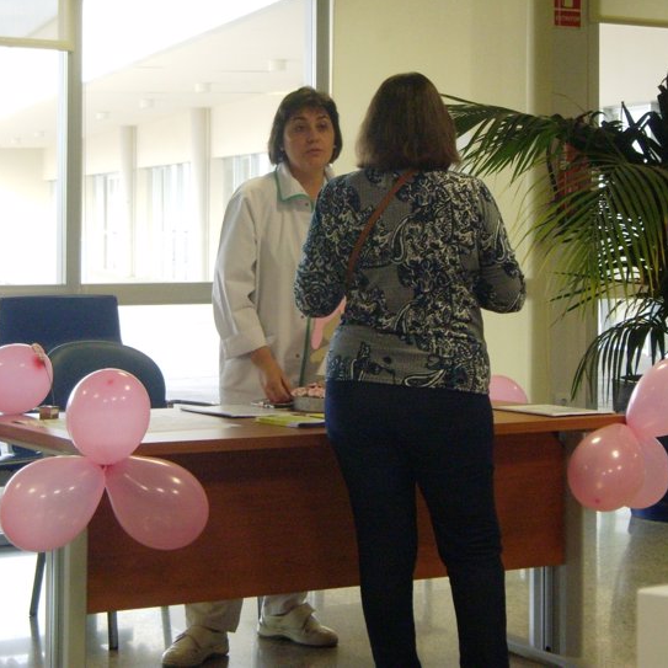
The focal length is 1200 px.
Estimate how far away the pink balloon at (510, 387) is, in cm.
337.6
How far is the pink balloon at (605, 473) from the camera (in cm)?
271.7
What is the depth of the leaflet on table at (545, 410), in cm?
293.8
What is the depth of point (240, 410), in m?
2.85
